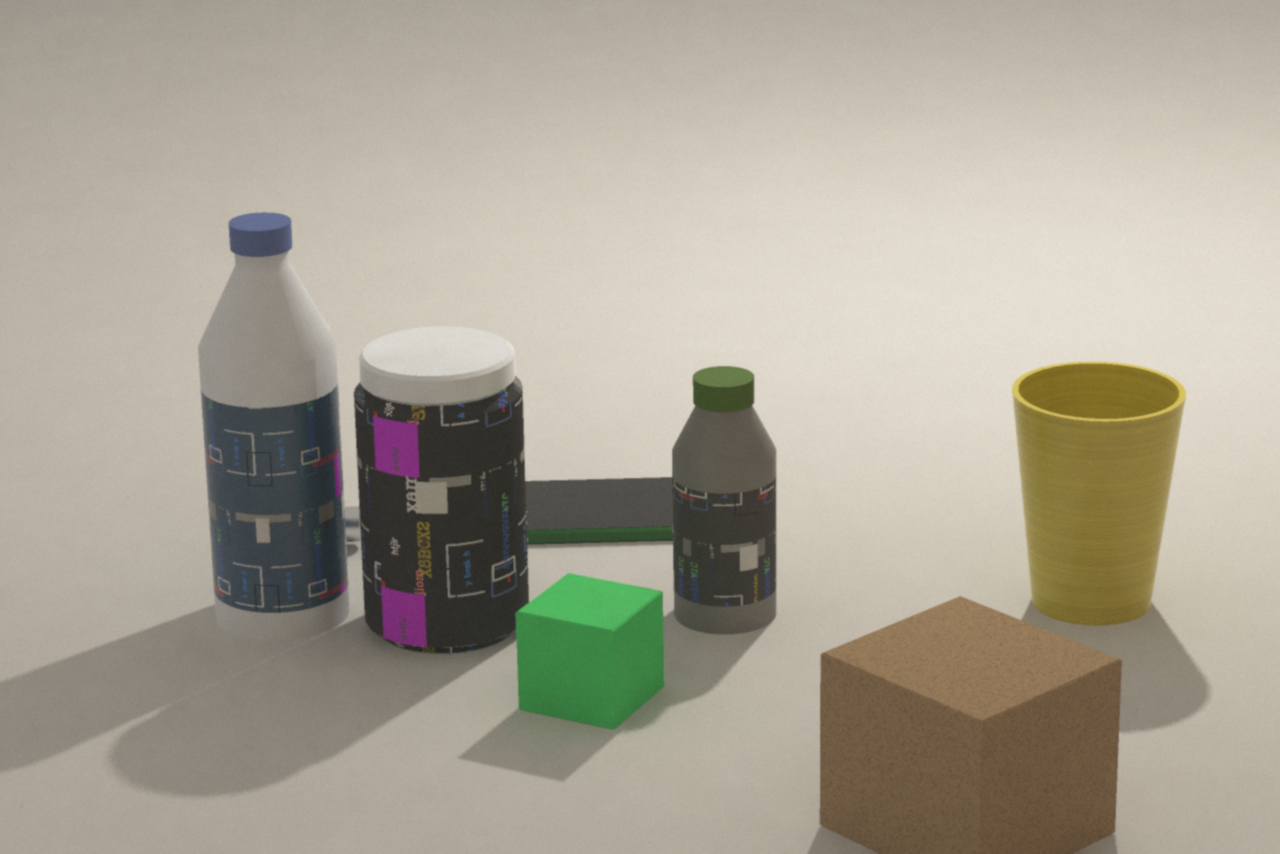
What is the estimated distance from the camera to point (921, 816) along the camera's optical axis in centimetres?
140.3

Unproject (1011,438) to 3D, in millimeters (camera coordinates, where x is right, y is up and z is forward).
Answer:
(209, -6, 1886)

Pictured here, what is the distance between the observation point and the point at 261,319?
159.6 centimetres

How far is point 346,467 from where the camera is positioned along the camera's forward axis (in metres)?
1.860

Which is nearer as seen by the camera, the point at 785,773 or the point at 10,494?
the point at 785,773

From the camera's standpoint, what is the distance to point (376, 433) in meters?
1.593

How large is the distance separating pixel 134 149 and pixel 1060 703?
1.242m

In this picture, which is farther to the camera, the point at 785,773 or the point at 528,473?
the point at 528,473

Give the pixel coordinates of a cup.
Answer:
(1095, 485)

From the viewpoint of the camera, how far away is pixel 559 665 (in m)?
1.548

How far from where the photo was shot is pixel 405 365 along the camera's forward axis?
5.217ft

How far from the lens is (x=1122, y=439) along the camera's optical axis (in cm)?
160.0

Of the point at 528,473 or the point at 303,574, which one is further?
the point at 528,473

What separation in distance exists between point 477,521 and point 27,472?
37.0 cm

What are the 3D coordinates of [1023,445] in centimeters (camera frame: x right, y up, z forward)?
(18.7, -0.9, 163.1)

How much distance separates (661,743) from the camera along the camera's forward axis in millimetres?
1533

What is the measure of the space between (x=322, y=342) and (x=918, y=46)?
118.8cm

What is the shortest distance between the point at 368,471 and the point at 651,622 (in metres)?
0.159

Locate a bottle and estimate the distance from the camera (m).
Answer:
[272, 446], 1.609 m
